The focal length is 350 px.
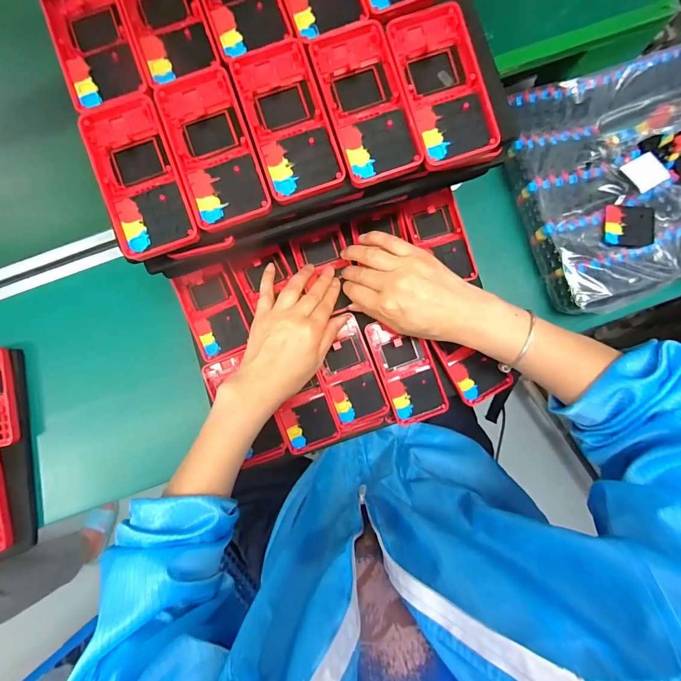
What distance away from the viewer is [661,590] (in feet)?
0.713

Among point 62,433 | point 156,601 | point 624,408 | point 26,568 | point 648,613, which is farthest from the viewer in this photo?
point 26,568

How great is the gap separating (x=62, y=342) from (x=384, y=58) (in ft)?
1.757

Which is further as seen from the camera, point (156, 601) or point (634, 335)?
point (634, 335)

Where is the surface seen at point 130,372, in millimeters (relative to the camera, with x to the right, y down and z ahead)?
(-342, 51, 569)

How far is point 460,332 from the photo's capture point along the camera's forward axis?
343 mm

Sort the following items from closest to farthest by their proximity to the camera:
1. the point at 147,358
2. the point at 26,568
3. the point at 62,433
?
1. the point at 62,433
2. the point at 147,358
3. the point at 26,568

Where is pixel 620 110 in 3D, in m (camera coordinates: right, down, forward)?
(0.331, -0.272, 0.414)

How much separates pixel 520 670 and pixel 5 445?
0.568 m

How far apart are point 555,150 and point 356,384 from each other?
37.0 centimetres

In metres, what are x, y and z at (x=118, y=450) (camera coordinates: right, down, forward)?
(-0.345, 0.171, 0.543)

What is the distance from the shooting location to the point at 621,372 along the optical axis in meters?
0.316

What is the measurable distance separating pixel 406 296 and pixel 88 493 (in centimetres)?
52.8

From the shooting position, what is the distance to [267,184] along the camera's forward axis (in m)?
0.281

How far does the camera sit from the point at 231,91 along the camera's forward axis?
0.928ft

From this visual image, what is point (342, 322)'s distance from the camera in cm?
39.0

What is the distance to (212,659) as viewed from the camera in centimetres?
25.8

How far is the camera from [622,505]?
28.2cm

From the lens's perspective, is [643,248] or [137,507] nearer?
[137,507]

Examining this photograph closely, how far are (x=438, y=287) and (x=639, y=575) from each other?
0.829 feet

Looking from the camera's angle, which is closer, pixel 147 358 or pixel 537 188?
pixel 537 188

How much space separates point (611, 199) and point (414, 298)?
0.287m

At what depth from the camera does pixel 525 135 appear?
421 millimetres
